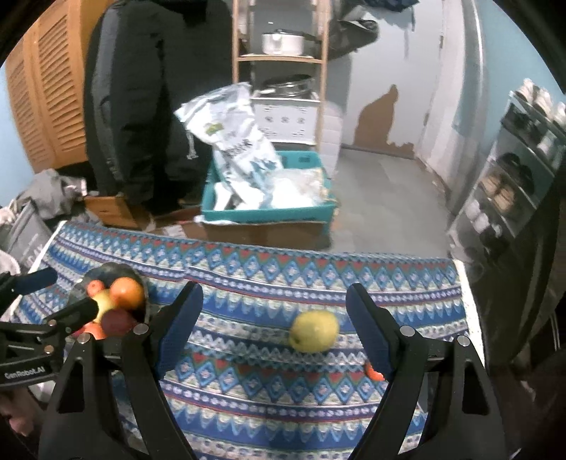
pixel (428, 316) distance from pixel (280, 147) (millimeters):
684
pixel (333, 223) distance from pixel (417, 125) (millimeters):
1192
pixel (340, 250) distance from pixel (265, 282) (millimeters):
590
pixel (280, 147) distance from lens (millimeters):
742
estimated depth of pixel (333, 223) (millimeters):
1002
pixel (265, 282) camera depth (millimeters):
384
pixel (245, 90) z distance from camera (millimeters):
524
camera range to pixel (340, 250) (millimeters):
893
